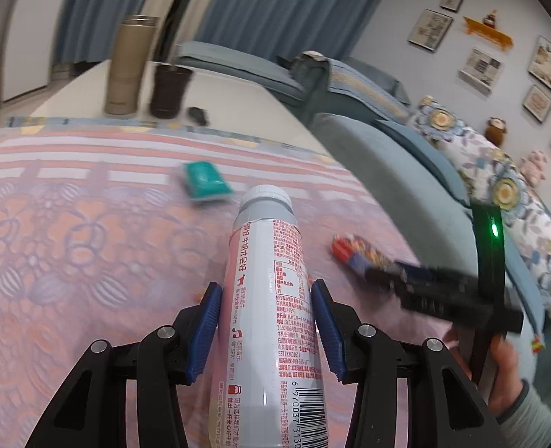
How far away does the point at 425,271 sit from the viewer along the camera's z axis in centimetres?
23.1

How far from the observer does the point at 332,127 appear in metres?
0.98

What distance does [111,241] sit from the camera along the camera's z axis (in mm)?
167

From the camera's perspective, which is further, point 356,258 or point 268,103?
point 268,103

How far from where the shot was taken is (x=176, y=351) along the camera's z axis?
0.07 meters

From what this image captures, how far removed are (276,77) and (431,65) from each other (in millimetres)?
1324

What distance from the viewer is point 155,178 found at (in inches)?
9.57

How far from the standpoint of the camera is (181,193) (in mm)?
245

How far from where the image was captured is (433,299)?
0.15 m

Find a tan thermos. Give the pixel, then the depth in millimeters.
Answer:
[128,64], 254 millimeters

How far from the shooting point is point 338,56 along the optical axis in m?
1.94

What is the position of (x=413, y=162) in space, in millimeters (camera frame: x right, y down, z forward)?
(609, -274, 888)

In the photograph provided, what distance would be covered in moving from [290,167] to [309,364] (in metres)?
0.34

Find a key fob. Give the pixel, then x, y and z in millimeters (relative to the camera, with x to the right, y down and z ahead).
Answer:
(197, 115), at (-148, -210, 403)

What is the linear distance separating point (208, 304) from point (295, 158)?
38.1cm

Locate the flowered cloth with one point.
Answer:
(58, 262)

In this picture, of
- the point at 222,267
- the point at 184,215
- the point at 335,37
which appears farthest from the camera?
the point at 335,37

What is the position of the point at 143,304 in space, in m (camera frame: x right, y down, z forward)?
(-0.097, 0.059, 0.147)

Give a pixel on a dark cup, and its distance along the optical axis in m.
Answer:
(170, 90), 0.334 m

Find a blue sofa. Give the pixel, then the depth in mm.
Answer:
[402,159], 841 mm

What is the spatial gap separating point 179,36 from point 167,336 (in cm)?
221.9

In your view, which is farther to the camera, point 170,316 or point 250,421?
point 170,316
